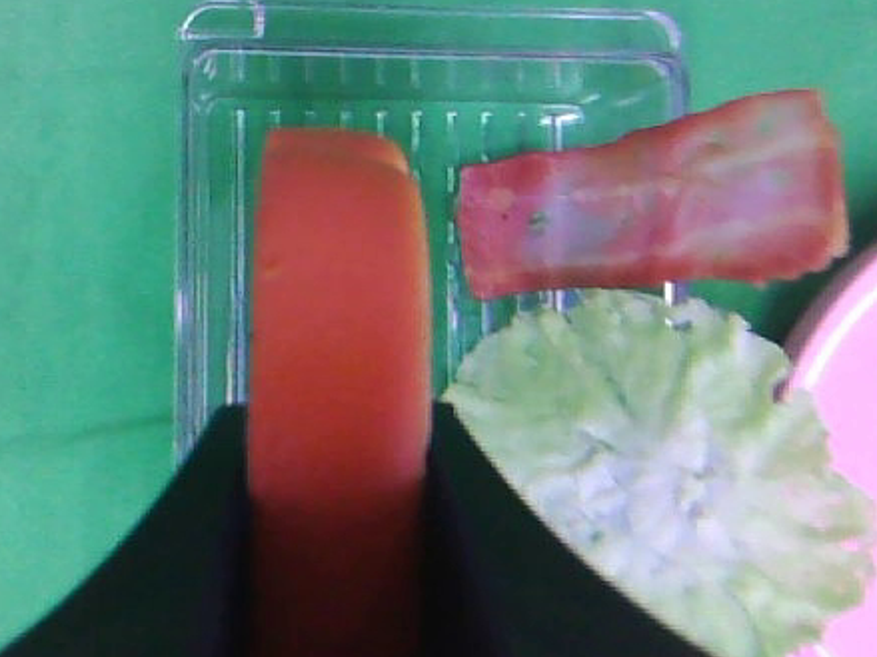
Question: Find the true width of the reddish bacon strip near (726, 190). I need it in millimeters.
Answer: 41 mm

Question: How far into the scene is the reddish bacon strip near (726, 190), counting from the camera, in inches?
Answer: 9.5 in

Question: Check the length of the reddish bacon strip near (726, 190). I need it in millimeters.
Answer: 107 mm

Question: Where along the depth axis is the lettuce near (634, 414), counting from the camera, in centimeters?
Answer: 26.5 cm

